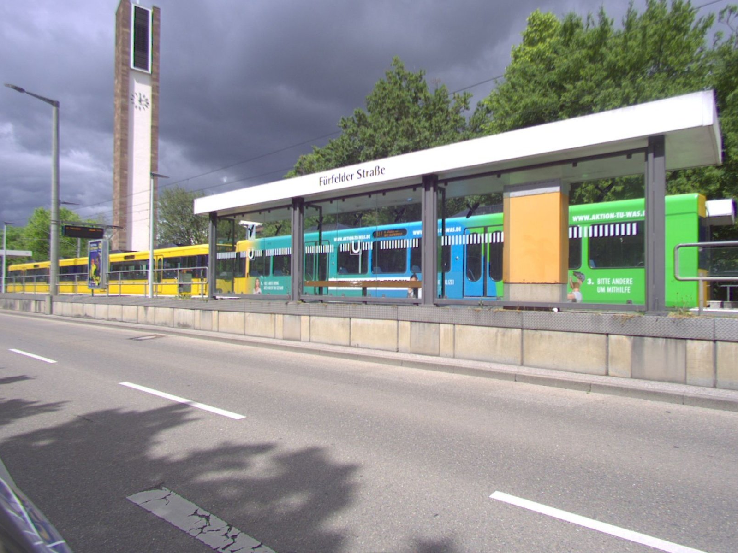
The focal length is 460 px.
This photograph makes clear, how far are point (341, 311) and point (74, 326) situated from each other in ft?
38.5

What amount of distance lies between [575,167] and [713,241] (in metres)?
2.60

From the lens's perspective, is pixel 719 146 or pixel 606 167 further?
pixel 606 167

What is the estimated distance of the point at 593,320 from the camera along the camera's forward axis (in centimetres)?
627

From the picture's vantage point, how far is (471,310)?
7.49m

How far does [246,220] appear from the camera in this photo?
46.6 feet

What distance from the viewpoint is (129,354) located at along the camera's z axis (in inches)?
386

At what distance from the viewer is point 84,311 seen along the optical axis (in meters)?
18.4

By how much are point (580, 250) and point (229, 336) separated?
8335 millimetres

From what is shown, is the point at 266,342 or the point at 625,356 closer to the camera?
the point at 625,356

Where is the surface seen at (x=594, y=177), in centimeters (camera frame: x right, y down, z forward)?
(412, -176, 824)

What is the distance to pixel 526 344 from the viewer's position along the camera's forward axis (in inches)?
271

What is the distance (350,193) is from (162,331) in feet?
23.2

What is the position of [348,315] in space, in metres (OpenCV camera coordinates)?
(-0.40, 0.76, 9.30)

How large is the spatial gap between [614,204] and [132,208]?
57891 millimetres

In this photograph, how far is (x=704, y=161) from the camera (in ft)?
23.4

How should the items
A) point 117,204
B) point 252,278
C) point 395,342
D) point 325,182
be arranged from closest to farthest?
point 395,342
point 325,182
point 252,278
point 117,204

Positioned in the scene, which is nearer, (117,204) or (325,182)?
(325,182)

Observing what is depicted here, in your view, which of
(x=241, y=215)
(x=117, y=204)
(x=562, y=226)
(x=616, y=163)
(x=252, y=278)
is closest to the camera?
(x=562, y=226)

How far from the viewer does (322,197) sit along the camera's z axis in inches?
411

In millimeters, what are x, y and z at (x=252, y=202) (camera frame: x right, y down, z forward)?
(-2834, -1743, 11335)

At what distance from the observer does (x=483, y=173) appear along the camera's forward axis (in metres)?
7.52

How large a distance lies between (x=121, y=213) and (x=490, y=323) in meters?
58.6
